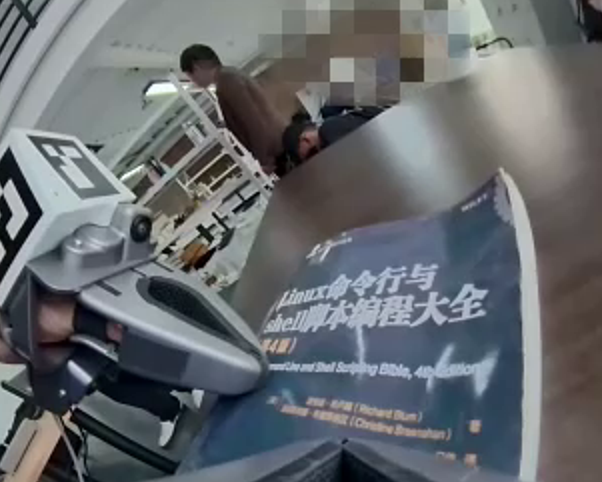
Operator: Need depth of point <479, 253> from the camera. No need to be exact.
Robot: about 144 mm
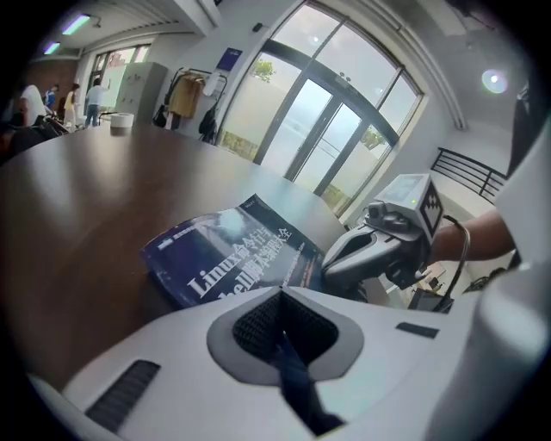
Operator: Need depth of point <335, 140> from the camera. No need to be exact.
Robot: about 2373 mm
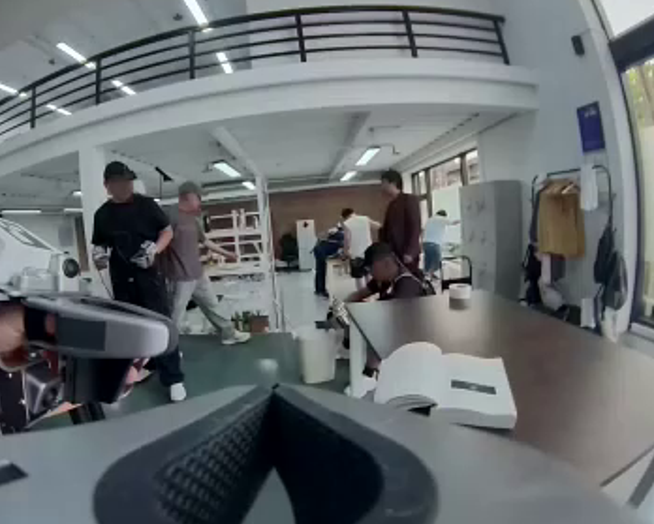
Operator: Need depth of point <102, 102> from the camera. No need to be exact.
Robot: about 2756 mm
